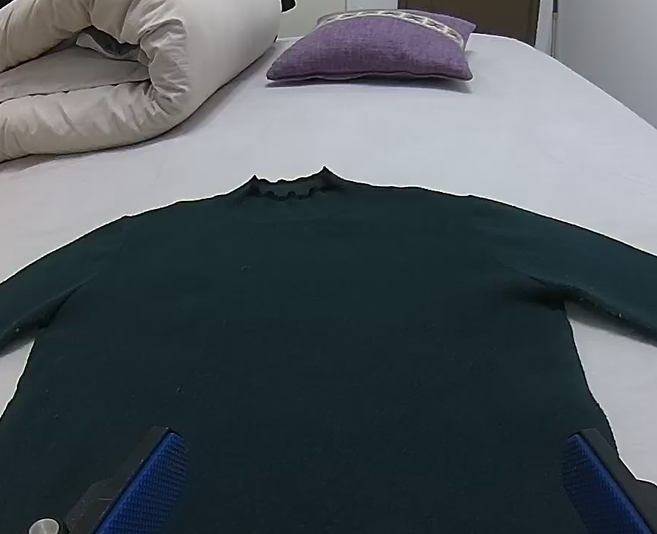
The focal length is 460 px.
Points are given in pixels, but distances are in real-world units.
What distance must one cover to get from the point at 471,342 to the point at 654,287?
0.628ft

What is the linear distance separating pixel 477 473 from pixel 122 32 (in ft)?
2.50

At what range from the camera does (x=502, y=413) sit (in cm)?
25.7

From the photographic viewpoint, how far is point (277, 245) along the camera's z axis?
425 millimetres

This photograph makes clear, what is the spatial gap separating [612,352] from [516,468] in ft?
0.43

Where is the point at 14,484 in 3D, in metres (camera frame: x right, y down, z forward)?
(-0.215, 0.136, 0.228)

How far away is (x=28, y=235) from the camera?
542 millimetres

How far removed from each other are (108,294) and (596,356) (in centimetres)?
40.7

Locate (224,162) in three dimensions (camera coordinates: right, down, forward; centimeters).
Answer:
(-14.7, -14.8, 62.5)

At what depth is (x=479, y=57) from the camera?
1054 mm

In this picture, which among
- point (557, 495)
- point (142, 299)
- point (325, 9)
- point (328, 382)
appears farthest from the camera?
point (325, 9)

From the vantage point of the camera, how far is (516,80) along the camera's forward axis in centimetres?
88.7

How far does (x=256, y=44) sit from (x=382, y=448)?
3.166ft

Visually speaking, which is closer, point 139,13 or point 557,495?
point 557,495

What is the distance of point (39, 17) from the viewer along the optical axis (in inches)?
23.92

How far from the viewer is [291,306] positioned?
35.4cm

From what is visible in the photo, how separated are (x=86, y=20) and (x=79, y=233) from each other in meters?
0.41

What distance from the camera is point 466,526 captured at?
8.00 inches

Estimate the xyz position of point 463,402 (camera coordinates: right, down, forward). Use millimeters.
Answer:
(83, 84, 268)

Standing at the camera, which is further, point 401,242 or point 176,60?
point 176,60

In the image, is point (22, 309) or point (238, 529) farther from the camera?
point (22, 309)

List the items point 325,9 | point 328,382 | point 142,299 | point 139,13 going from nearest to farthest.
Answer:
point 328,382 → point 142,299 → point 139,13 → point 325,9

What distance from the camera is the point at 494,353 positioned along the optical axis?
11.71 inches
